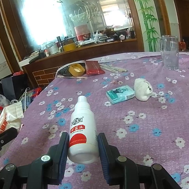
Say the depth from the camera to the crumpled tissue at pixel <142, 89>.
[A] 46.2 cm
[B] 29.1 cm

B

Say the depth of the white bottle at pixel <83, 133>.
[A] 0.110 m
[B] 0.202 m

A

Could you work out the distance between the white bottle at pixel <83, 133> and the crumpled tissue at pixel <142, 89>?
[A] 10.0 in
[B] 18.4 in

A

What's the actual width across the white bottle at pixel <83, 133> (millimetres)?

27 mm

